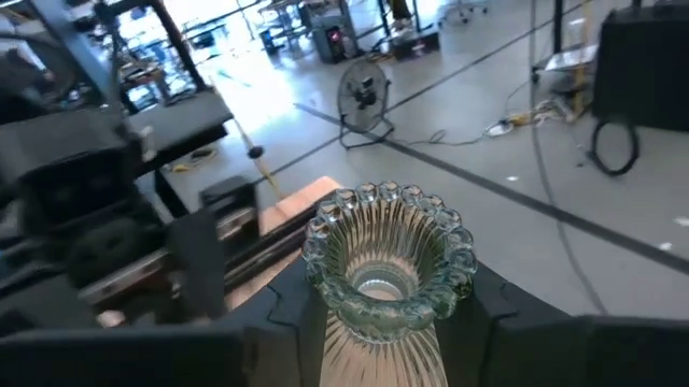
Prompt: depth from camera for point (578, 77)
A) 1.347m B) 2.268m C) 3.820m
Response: B

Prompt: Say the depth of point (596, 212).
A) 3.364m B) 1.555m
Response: B

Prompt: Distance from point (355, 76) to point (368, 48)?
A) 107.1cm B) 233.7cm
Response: B

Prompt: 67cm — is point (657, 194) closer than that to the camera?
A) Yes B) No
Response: B

